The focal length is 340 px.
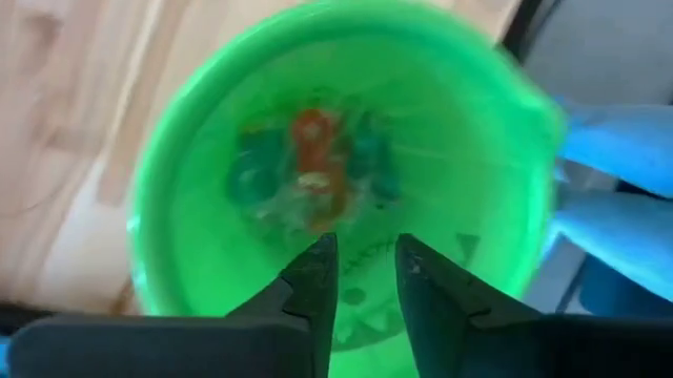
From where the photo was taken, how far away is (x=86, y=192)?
0.219 metres

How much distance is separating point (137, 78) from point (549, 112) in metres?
0.226

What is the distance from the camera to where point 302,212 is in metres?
0.207

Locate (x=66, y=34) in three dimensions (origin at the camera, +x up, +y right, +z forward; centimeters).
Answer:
(9.2, -15.8, 19.5)

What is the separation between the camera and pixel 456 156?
0.178 meters

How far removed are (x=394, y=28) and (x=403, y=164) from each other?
0.313 ft

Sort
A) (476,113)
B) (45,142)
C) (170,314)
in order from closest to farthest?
1. (170,314)
2. (476,113)
3. (45,142)

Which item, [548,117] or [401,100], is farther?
[401,100]

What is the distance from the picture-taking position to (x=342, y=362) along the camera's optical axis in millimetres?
171

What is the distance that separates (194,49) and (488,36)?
222mm

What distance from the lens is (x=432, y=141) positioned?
0.588 feet

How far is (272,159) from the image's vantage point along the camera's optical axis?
0.608 ft

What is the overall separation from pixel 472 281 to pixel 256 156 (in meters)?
0.136

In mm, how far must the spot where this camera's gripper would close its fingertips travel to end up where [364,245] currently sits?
122

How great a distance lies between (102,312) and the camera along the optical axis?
0.791 ft

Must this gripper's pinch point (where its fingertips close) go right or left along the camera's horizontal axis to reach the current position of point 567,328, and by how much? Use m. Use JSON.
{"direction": "right", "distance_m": 0.016}

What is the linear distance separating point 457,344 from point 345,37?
4.03 inches

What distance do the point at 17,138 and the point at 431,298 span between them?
253mm

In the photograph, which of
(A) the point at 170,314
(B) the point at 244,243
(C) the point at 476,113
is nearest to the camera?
(A) the point at 170,314

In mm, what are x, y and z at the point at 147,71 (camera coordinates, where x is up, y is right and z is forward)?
(75, -119, 211)

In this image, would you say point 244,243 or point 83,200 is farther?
point 83,200

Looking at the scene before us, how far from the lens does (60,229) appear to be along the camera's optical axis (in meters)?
0.220

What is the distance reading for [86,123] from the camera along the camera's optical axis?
20.9 cm

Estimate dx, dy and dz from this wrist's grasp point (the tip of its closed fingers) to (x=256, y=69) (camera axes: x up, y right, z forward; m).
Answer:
(0.061, -0.038, 0.007)

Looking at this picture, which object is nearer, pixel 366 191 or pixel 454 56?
pixel 454 56

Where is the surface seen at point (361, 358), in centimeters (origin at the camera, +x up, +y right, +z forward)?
(-8.4, 1.1, 17.1)

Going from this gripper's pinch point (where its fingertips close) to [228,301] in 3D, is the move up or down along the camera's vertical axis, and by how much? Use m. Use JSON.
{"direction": "down", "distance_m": 0.032}
